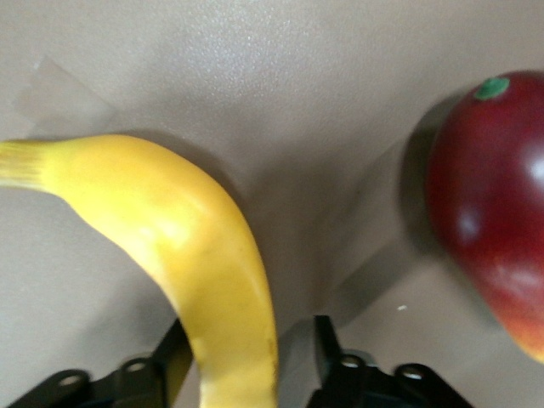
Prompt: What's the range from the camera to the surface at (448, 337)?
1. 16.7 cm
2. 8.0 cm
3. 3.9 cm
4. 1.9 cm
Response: 1.

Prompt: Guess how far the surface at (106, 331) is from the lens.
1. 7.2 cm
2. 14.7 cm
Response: 2.

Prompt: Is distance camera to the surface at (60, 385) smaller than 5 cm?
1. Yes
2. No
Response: 2.

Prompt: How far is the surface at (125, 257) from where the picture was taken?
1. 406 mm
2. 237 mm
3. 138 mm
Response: 3.

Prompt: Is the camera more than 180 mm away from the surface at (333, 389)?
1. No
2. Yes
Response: 1.

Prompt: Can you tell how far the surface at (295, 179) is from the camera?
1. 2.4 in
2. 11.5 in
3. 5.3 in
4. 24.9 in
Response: 3.

